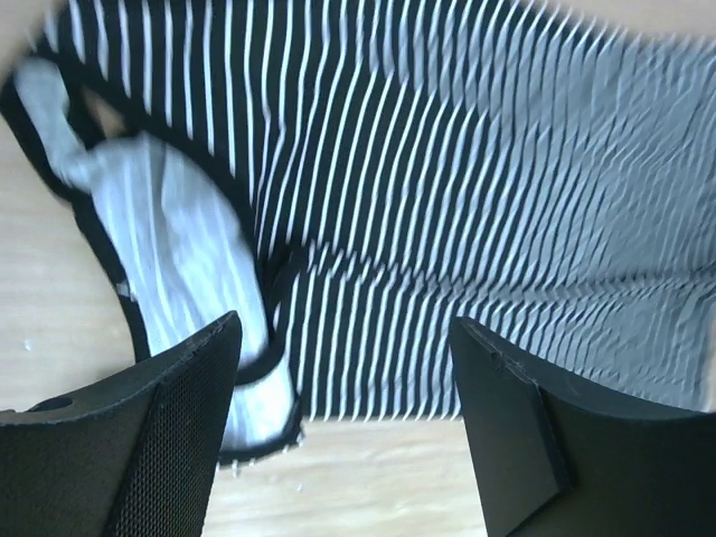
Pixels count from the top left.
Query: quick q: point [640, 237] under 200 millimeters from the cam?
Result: No.
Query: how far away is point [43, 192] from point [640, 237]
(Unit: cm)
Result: 39.1 centimeters.
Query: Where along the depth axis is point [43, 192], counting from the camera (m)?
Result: 0.214 meters.
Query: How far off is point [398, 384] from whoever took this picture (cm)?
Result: 29.7 centimeters.
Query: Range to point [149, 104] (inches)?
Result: 8.5 inches.
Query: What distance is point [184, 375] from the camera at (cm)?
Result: 9.7 centimeters.
